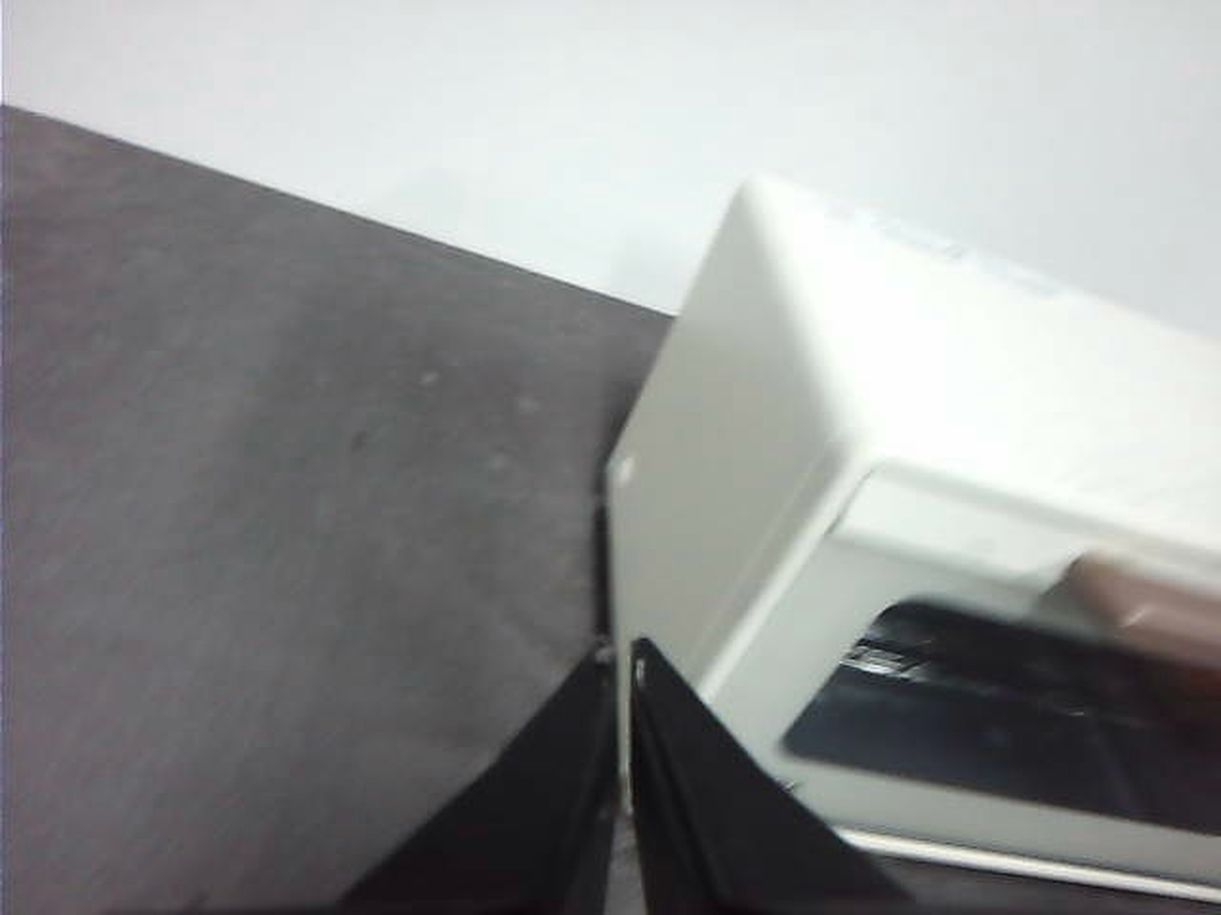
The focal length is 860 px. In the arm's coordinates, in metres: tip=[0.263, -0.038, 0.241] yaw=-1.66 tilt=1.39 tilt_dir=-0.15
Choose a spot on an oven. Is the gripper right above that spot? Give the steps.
Oven: pixel (916, 570)
Spot straight below the gripper: below the image
Error right in the image ≈ 0.103 m
Error up in the image ≈ 0.112 m
Image right, in the arm's axes = (cos(yaw), sin(yaw)) = (cos(-1.66), sin(-1.66)) = (-0.089, -0.996)
Image up, in the arm's axes = (-sin(yaw), cos(yaw)) = (0.996, -0.089)
Move = error right × image right + error up × image up = 0.103 × (-0.089, -0.996) + 0.112 × (0.996, -0.089) = (0.102, -0.113) m
New position = tip + move = (0.263, -0.038) + (0.102, -0.113) = (0.365, -0.151) m
Length of the move = √(0.102² + (-0.113)²) = 0.152 m
Lined up (within 0.02 m)? 0.152 ≥ 0.02, so no
